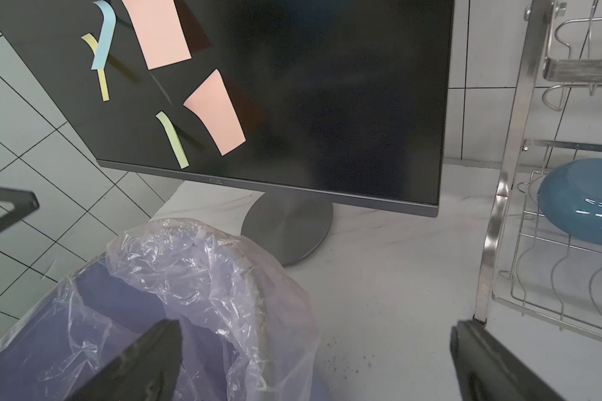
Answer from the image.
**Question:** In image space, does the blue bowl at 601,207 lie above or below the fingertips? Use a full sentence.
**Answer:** The blue bowl at 601,207 appears above the fingertips in the frame.

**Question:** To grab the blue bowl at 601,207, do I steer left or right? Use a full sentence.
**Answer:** Aligning the TCP with the blue bowl at 601,207 requires a shift to the right.

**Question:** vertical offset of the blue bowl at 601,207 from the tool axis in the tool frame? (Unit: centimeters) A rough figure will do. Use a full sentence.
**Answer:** For the arm to point straight at the blue bowl at 601,207, its up/down shift in the gripper's own frame is 9 cm down.

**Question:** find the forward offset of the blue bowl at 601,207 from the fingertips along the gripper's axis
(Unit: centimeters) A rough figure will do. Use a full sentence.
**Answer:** Moving straight along its axis, the tool tip reaches the level of the blue bowl at 601,207 after 22 cm.

